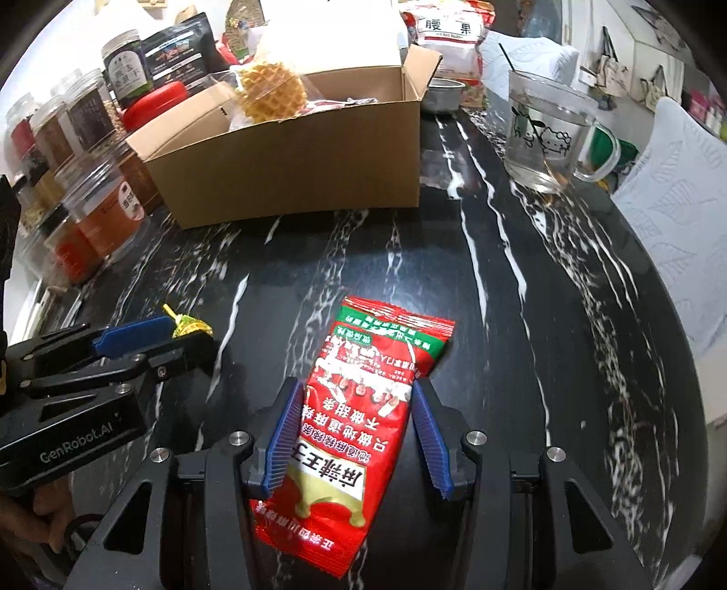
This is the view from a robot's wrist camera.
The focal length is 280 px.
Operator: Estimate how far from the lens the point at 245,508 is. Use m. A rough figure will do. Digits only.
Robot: 0.05
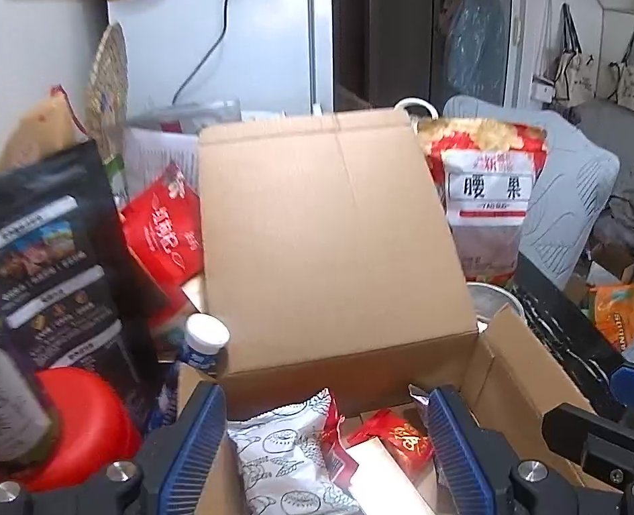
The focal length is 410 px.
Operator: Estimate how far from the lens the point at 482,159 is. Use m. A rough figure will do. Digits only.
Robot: 0.44
